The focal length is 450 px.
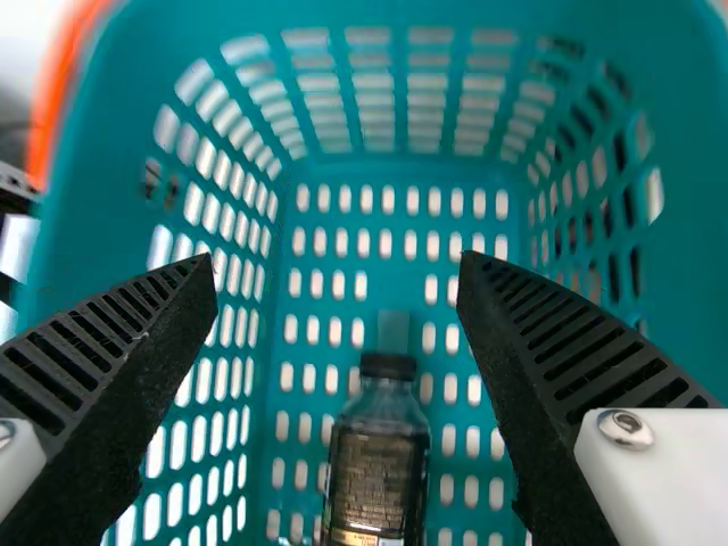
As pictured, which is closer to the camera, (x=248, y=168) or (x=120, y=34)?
(x=120, y=34)

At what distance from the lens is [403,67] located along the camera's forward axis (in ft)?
0.88

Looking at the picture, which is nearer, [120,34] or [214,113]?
[120,34]

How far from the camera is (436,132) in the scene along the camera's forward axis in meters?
0.33

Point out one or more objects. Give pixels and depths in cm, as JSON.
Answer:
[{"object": "coffee bottle", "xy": [375, 477], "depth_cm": 26.5}]

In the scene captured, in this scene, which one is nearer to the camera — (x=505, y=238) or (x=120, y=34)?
(x=120, y=34)

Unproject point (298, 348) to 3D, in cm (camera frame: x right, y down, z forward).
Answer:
(-5.3, 6.6, 35.5)

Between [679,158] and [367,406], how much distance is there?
0.21m

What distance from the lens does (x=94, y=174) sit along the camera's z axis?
0.18 m

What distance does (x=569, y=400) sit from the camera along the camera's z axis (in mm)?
79

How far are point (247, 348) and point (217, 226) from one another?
92 mm

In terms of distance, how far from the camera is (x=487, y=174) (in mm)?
360

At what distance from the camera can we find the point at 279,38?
248mm

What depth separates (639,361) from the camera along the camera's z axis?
8.4cm

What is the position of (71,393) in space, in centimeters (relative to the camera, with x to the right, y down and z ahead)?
(-5.3, 2.3, 7.9)

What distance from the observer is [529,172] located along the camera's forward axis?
0.33 meters

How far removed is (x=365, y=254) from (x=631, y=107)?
0.21 meters
